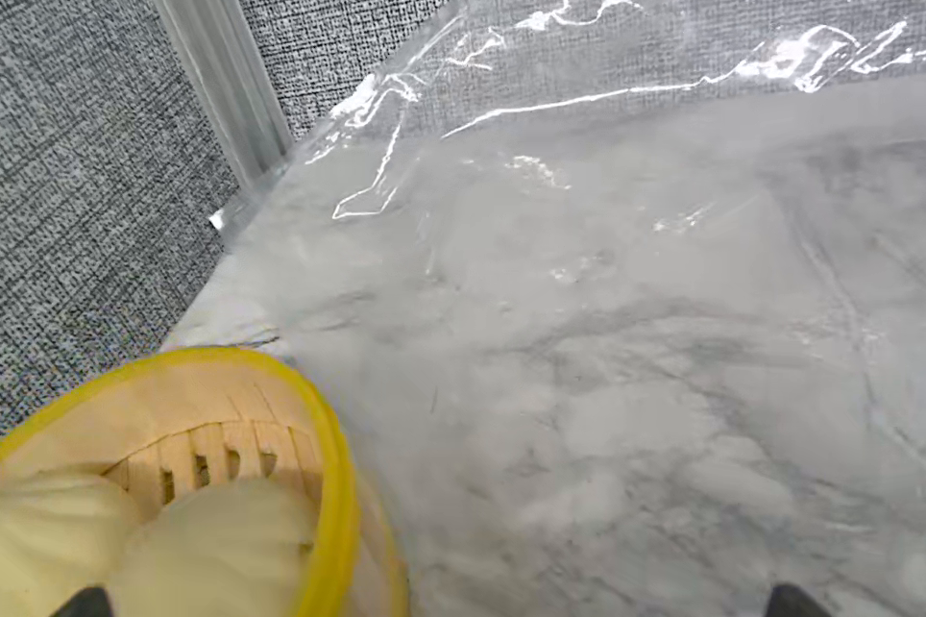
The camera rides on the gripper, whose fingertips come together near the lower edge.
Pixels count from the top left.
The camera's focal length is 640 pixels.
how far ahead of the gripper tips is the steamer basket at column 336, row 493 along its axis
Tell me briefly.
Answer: About 6.9 cm.
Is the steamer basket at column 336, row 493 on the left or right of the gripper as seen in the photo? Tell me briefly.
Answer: Should be left.
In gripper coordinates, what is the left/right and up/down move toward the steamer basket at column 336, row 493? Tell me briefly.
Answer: The gripper should go 2.3 cm left and 5.0 cm down.
